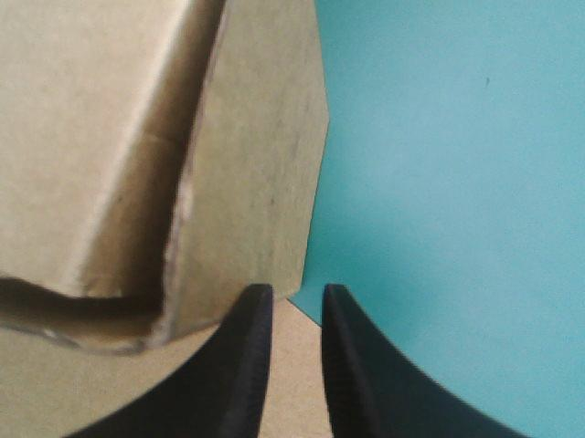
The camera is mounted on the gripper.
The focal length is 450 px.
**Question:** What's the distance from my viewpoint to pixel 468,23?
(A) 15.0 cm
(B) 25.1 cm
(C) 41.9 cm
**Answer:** (B) 25.1 cm

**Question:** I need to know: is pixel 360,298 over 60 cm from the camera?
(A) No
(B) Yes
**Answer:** (A) No

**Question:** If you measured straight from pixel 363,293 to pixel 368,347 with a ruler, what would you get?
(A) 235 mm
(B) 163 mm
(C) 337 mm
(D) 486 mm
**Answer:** (B) 163 mm

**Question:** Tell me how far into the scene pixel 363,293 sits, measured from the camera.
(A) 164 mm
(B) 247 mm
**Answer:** (B) 247 mm

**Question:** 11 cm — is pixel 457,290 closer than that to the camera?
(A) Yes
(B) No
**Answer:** (B) No

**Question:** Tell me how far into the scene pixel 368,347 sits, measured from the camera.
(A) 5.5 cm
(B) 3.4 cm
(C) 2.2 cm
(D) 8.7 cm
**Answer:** (D) 8.7 cm

